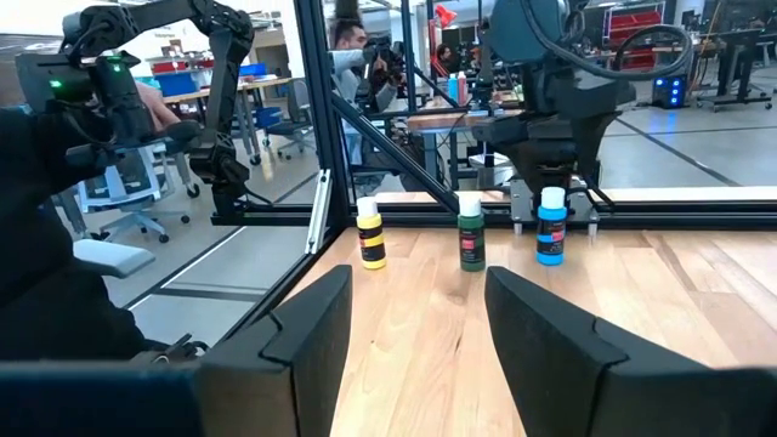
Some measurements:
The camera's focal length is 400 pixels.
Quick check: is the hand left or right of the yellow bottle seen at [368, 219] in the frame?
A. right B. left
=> A.
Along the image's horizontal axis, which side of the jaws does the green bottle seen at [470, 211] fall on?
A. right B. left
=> A.
